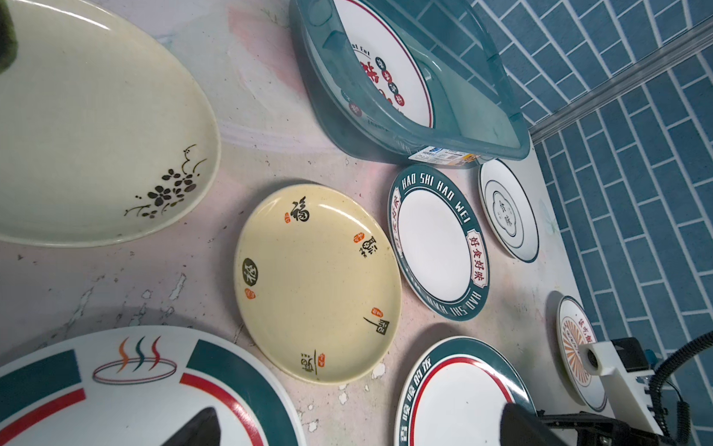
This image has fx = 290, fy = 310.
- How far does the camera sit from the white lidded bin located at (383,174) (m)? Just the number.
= no white lidded bin in view
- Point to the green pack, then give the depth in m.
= not visible
